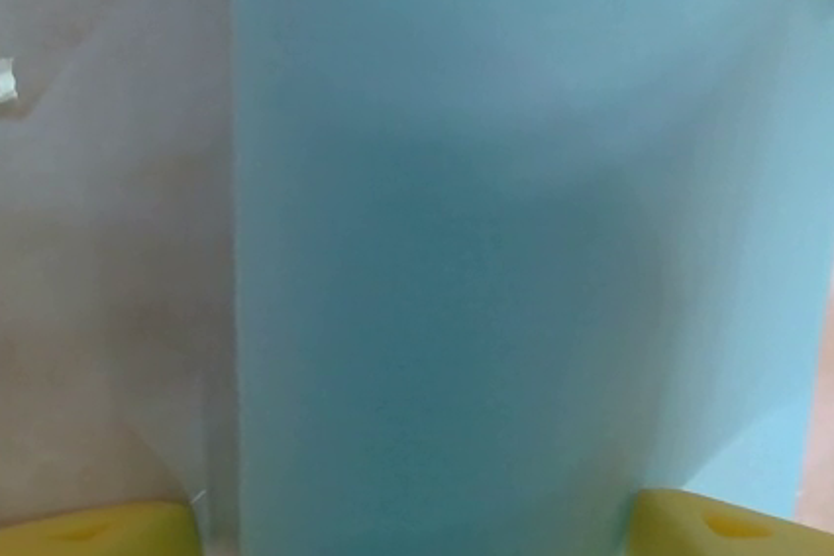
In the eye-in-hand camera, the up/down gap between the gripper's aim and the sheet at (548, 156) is 42 mm up.
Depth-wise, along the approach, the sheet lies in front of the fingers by 13 mm.
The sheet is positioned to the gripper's right.
